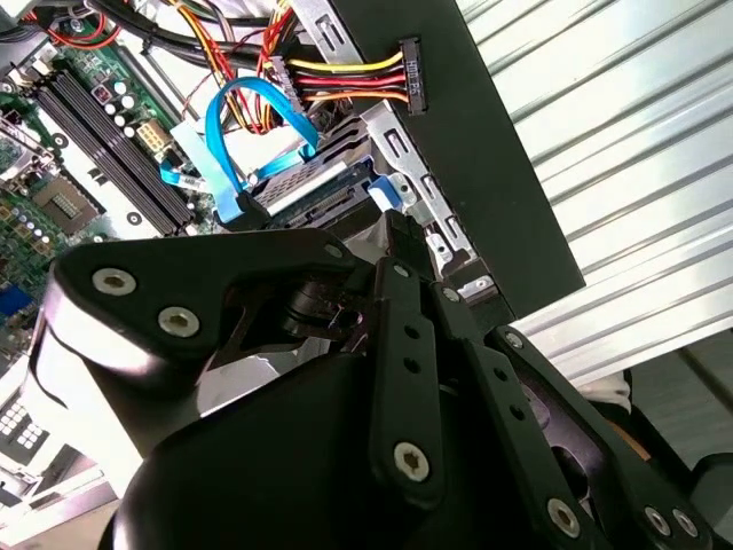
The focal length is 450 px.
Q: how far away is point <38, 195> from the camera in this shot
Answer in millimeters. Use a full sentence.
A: Point <38, 195> is at a depth of 351 mm.
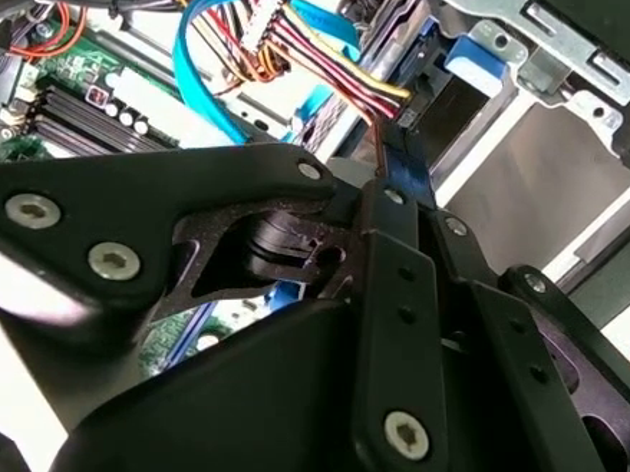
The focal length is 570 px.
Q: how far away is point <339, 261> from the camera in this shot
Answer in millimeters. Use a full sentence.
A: Point <339, 261> is at a depth of 114 mm.
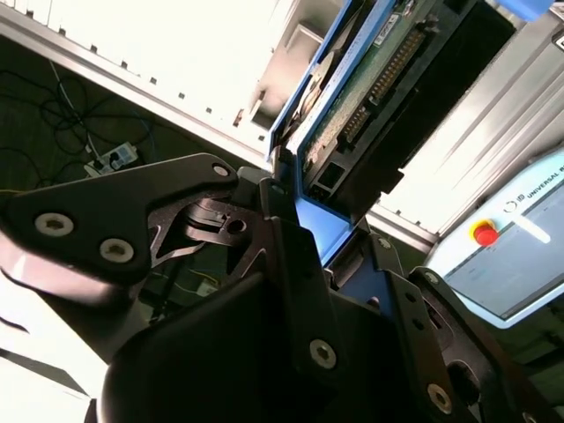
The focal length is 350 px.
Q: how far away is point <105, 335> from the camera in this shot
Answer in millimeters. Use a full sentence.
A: Point <105, 335> is at a depth of 64 mm.
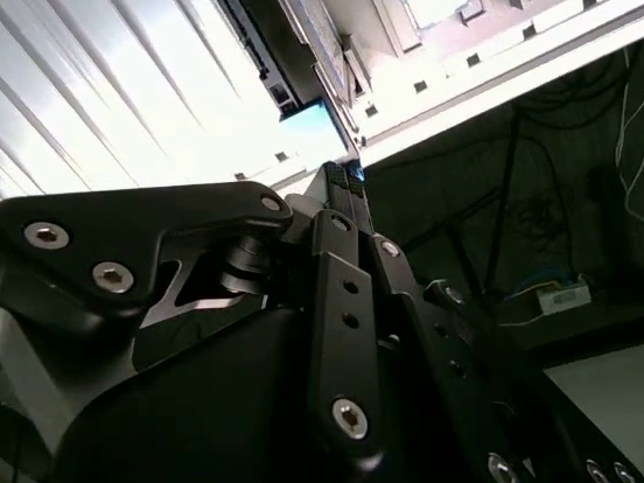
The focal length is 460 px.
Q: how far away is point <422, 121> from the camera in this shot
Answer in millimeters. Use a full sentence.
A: Point <422, 121> is at a depth of 351 mm.
